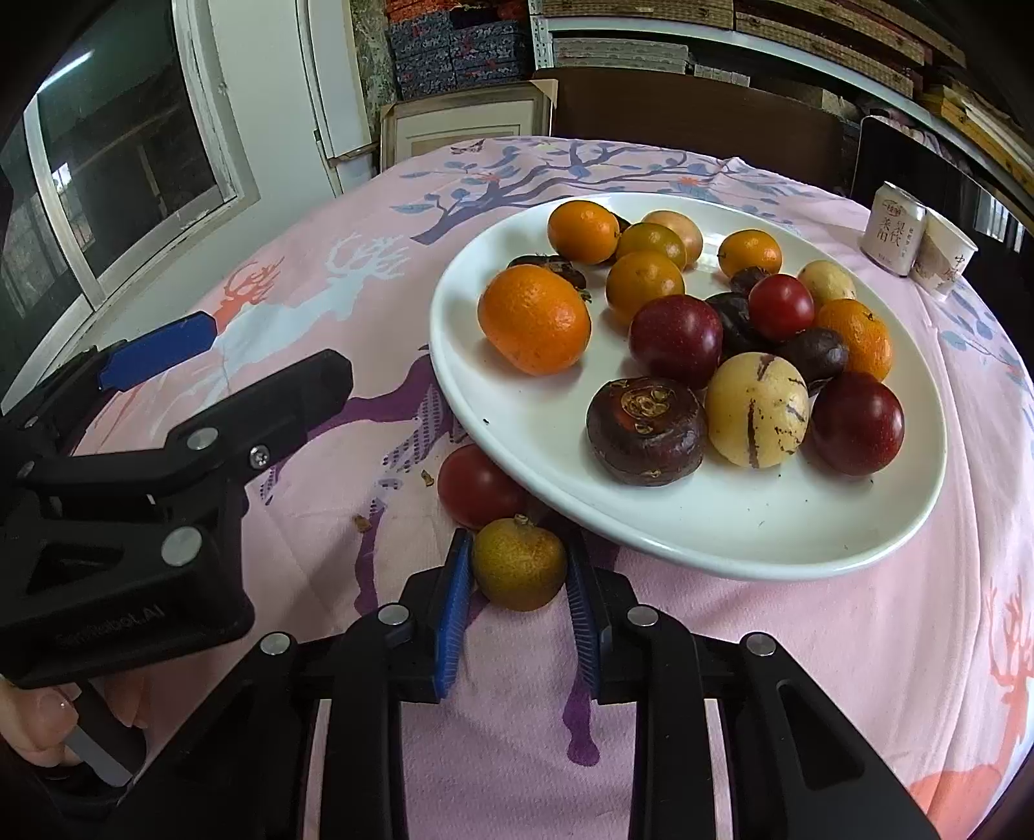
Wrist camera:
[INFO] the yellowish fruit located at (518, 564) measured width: 2.9 cm.
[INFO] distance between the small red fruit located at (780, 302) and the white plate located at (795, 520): 8.3 cm.
